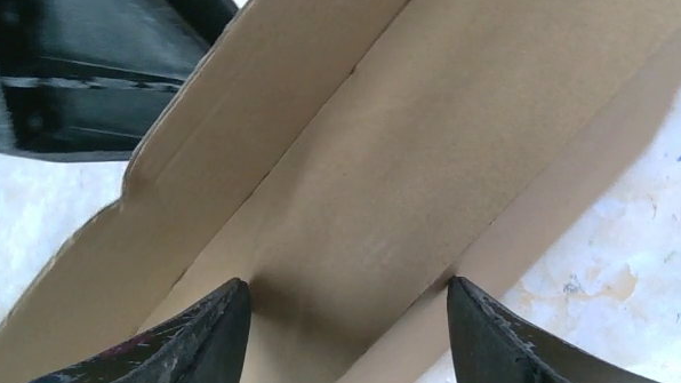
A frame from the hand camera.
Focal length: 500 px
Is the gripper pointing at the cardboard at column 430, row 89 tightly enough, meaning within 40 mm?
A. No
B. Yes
A. No

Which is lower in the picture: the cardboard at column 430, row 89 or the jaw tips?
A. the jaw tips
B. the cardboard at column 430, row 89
A. the jaw tips

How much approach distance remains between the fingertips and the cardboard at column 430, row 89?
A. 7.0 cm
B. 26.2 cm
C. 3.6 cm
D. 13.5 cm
C. 3.6 cm

